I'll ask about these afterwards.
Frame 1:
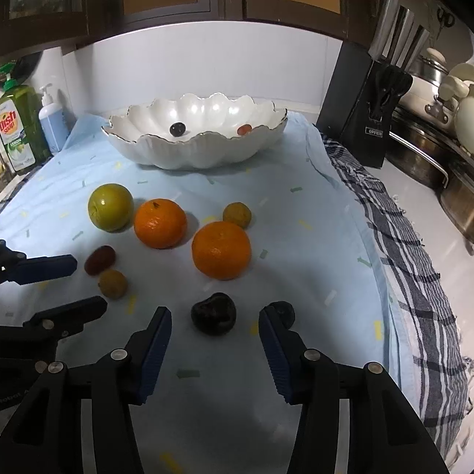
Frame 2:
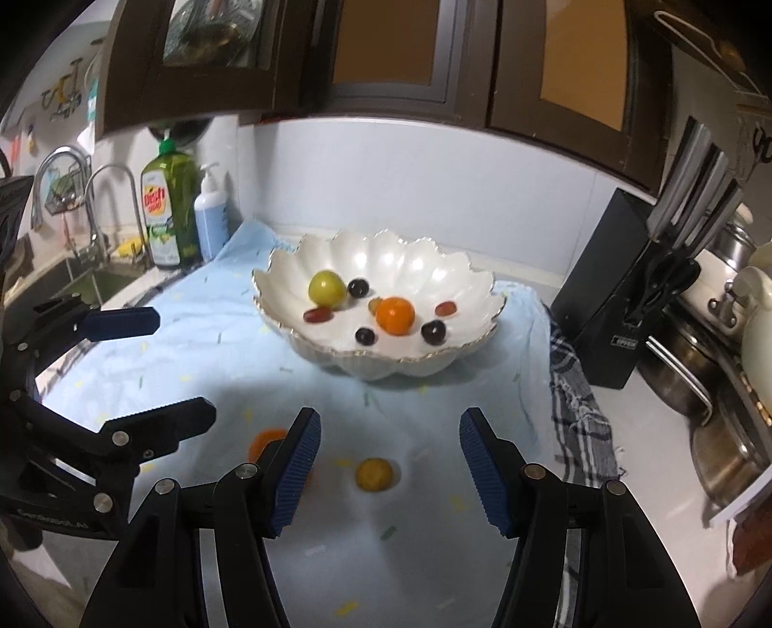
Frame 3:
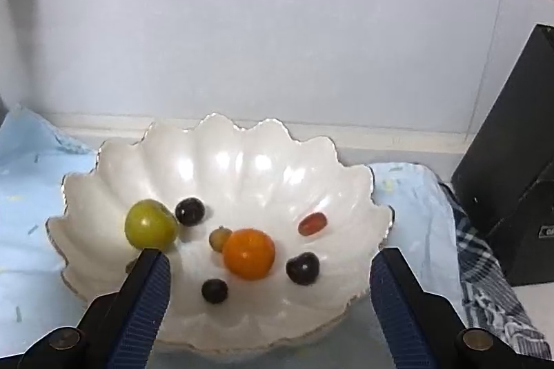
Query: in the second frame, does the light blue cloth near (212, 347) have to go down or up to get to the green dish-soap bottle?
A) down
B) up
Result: B)
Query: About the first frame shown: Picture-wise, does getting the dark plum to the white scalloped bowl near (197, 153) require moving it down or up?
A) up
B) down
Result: A)
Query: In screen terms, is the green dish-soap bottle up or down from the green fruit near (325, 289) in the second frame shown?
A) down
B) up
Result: B)
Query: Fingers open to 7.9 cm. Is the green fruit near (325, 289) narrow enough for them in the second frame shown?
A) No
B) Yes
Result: B)
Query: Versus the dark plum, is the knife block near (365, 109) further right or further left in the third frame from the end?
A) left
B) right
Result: B)
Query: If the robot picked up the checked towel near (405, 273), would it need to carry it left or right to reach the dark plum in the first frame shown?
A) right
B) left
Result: B)
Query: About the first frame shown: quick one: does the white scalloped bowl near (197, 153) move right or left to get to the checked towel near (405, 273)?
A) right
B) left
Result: A)
